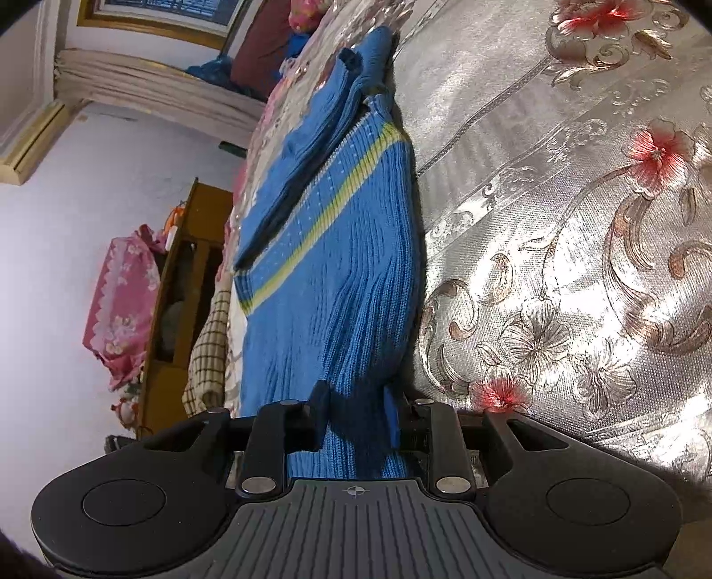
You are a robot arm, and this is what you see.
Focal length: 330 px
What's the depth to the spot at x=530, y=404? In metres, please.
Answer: Roughly 0.10 m
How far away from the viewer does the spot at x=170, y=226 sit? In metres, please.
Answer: Roughly 1.59 m
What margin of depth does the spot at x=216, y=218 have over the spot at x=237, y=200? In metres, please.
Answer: Roughly 0.49 m
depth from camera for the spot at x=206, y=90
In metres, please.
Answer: Roughly 1.85 m
